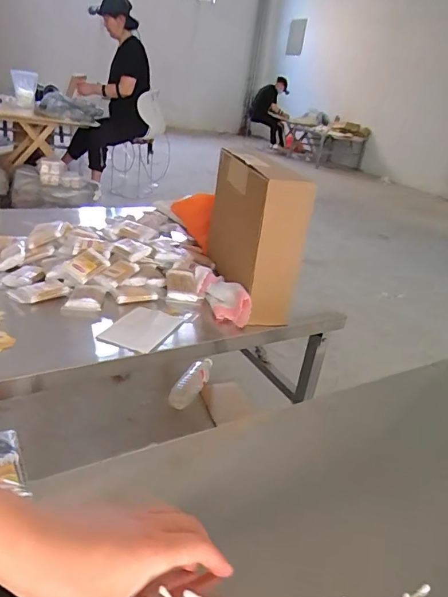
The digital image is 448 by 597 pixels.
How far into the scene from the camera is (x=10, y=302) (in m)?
0.745

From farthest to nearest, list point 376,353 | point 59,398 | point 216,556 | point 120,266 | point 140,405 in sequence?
point 376,353, point 140,405, point 59,398, point 120,266, point 216,556

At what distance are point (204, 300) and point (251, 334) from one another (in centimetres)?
13.1

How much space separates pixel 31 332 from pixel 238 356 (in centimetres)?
79.0

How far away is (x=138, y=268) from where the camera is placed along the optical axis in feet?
2.799

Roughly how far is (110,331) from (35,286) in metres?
0.193

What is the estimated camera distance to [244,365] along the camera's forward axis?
138.6 centimetres

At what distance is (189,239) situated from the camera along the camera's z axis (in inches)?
45.65

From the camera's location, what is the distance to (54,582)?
26.2cm

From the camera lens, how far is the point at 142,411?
1266mm

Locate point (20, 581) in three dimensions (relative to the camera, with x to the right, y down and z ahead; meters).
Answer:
(-0.120, 0.167, 0.259)

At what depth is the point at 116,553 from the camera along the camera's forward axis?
28.0cm

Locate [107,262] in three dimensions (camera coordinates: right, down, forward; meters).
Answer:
(-0.227, -0.070, 0.858)

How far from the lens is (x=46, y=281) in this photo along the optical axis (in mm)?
803

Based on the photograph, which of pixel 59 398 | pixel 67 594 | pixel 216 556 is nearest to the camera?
pixel 67 594

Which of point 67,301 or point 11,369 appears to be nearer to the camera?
point 11,369

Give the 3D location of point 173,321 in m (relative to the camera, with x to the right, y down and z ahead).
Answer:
(-0.086, 0.039, 0.752)

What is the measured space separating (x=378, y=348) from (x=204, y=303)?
4.630 ft

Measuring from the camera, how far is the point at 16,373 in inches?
22.88

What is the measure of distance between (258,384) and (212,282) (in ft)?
2.055

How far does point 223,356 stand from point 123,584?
1.130 metres

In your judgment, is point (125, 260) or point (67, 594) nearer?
point (67, 594)
